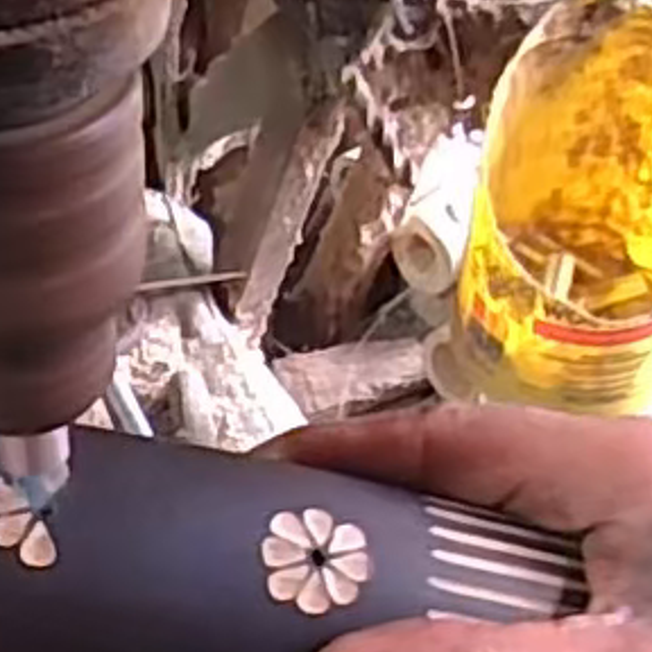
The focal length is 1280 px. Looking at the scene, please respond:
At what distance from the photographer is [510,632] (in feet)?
0.795

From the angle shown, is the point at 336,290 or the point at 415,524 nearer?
the point at 415,524

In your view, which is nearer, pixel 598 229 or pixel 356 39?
pixel 356 39

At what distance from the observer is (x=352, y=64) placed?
517 millimetres

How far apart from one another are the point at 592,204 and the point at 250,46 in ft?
0.735

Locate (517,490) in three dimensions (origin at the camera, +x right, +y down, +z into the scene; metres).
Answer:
(0.039, 0.034, 0.269)

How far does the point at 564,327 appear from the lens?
49.3 cm

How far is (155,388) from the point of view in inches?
25.40

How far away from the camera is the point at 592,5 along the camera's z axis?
506 mm

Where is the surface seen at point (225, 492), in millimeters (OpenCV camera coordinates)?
(-20, 33, 251)

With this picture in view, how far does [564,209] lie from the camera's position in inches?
22.69

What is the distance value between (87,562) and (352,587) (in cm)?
5.1

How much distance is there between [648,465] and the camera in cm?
26.4

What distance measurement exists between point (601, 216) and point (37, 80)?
45.5 centimetres

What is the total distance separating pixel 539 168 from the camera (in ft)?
1.829

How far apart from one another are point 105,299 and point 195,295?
0.519 meters

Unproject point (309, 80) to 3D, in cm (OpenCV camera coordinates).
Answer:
(-0.8, -10.8, 57.6)

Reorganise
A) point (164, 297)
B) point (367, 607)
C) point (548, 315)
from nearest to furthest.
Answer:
point (367, 607) < point (548, 315) < point (164, 297)

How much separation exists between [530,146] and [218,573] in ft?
1.140

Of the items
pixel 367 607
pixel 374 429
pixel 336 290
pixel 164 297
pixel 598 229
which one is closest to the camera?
pixel 367 607

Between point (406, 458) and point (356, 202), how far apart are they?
0.488m

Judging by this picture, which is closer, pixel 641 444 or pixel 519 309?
pixel 641 444

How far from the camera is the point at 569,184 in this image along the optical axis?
0.565 m
